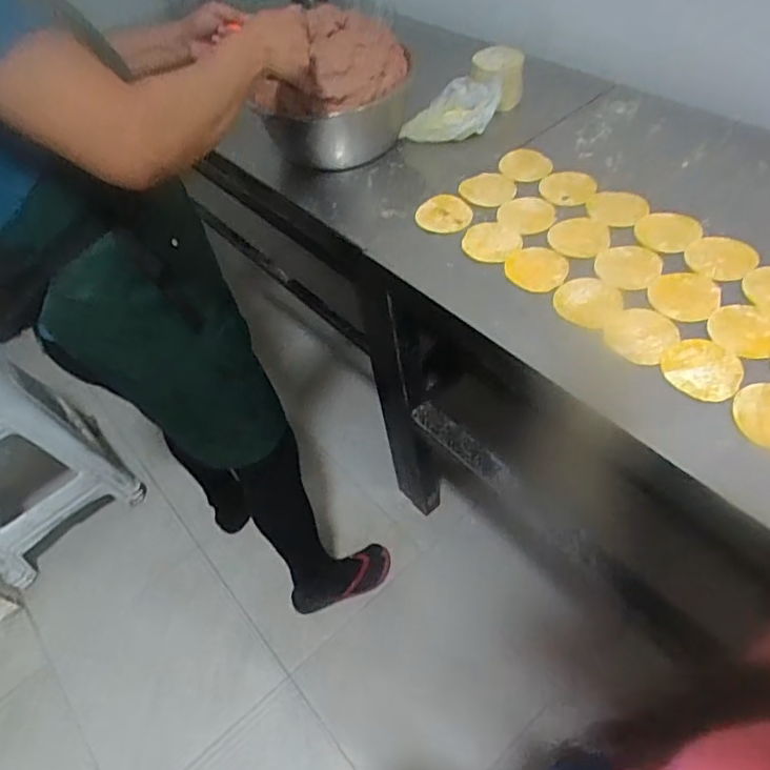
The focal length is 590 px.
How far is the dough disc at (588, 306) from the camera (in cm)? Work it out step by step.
Opposite edges: (552, 303), (623, 303)
Real span: about 8.8 cm
Apparent span = 623 - 552 = 71 px
Depth = focal length * real span / apparent span = 590 * 8.8 / 71 = 73.1 cm
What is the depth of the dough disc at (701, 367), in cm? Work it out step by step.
Opposite edges: (661, 371), (744, 371)
Real span: about 9.1 cm
Apparent span = 744 - 661 = 83 px
Depth = focal length * real span / apparent span = 590 * 9.1 / 83 = 64.7 cm
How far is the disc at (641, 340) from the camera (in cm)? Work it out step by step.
Opposite edges: (612, 316), (666, 352)
Real span: about 7.5 cm
Apparent span = sqrt((666 - 612)^2 + (352 - 316)^2) = 65 px
Depth = focal length * real span / apparent span = 590 * 7.5 / 65 = 68.1 cm
